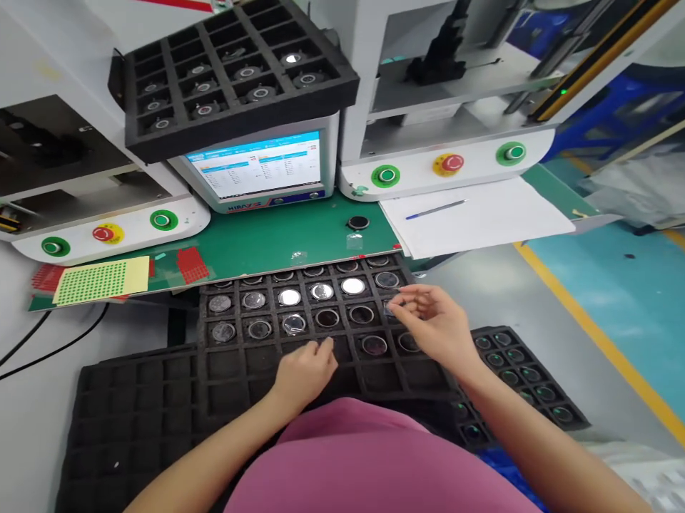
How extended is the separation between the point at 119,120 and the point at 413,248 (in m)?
0.544

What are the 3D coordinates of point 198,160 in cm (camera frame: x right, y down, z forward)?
(-23.5, -21.1, 33.4)

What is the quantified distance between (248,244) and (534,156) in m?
0.626

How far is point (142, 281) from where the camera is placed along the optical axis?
414 millimetres

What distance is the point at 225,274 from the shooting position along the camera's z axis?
435 millimetres

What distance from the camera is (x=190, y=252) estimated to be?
0.456 m

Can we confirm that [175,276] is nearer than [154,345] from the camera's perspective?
Yes

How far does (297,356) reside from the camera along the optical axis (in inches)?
12.18

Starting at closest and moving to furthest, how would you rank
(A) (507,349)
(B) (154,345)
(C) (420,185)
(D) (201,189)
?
1. (D) (201,189)
2. (C) (420,185)
3. (B) (154,345)
4. (A) (507,349)

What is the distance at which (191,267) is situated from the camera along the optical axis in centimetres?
43.6

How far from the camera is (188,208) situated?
429 mm

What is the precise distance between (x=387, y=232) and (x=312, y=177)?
21.3 cm

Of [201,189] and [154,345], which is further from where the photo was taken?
[154,345]

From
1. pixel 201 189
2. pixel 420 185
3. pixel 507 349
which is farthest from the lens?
pixel 507 349

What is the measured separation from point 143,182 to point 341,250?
1.576 feet

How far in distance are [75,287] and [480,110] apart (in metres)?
0.998

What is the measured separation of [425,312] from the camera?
12.98 inches

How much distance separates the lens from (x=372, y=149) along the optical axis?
0.487m

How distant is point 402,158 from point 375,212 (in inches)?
5.61

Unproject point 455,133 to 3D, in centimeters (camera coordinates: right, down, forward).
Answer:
(21.7, -32.6, 52.1)

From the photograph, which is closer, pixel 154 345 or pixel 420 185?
pixel 420 185

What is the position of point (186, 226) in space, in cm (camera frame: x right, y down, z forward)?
(-33.6, -8.8, 43.4)

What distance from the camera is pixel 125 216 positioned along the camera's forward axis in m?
0.398
